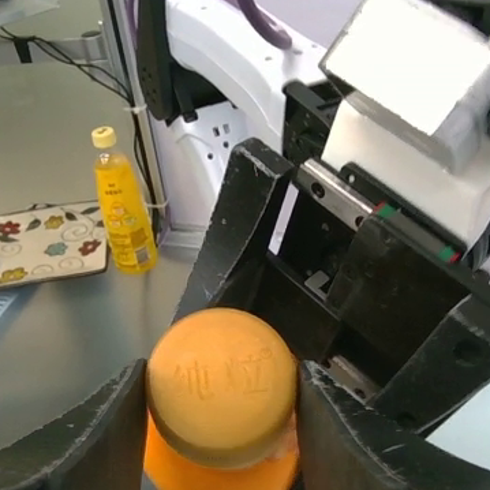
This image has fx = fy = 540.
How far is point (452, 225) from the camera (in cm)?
17.0
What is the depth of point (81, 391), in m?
0.674
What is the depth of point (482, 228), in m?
0.174
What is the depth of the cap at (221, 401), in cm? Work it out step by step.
Real span ~ 4.2 cm
Endpoints: (221, 307), (221, 467)
Span in pixels = 467 - 307 = 160 px
Distance = focal length * real span / span in pixels = 540 * 4.2 / 160 = 14.2 cm
